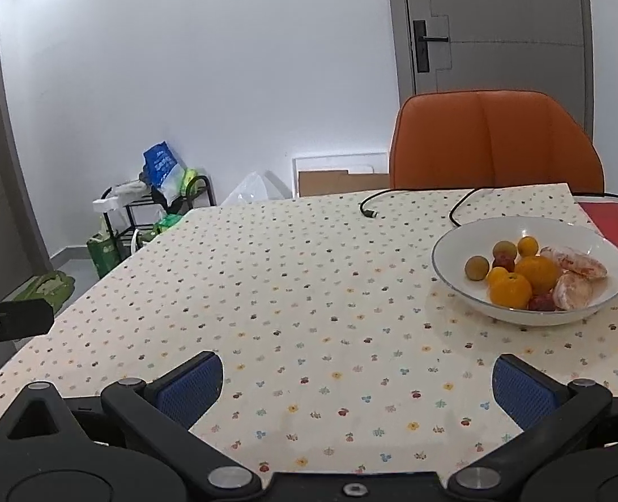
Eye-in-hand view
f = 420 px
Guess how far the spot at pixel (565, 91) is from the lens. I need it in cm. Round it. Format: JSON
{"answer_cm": 154}
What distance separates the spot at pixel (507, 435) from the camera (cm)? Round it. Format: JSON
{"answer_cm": 25}
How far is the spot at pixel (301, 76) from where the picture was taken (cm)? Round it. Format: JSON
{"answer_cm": 186}
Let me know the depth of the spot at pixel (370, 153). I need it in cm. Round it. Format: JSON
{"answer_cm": 193}
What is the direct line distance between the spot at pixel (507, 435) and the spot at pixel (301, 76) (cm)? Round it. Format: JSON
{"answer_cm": 188}
